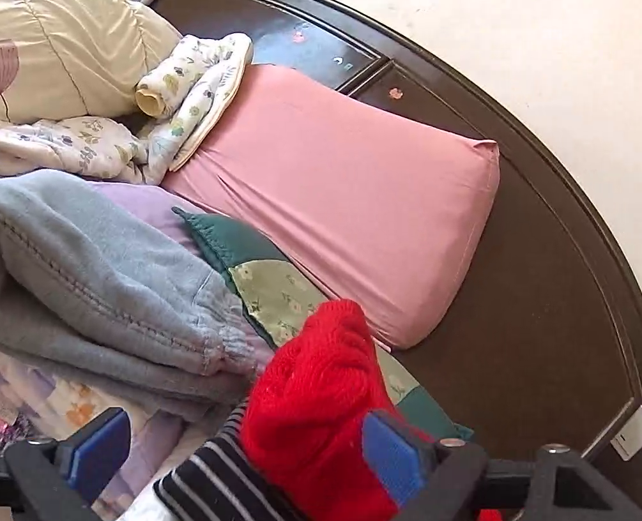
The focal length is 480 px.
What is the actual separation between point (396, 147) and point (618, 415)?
572mm

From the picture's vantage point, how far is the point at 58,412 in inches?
9.97

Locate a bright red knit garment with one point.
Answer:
[319,382]

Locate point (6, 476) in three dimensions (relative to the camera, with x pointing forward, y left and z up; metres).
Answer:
(0.070, 0.060, -0.041)

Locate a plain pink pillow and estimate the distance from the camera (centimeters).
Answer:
[342, 197], 75.0 centimeters

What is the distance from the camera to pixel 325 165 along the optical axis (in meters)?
0.77

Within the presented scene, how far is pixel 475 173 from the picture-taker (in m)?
0.72

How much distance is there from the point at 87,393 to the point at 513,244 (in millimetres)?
694

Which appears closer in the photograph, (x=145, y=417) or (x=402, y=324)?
(x=145, y=417)

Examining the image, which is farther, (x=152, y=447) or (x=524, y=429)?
(x=524, y=429)

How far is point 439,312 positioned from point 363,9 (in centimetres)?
75.4

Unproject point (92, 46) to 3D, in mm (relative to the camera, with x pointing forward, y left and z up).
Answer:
(663, 358, 364)

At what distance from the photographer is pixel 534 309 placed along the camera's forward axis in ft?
2.37

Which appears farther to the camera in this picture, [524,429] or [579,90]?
[579,90]

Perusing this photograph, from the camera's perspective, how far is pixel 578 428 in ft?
2.15

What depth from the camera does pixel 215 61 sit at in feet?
2.81

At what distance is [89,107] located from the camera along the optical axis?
2.276 ft

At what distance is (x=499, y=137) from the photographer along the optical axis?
0.82 m

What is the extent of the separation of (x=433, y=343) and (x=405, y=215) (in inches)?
8.21
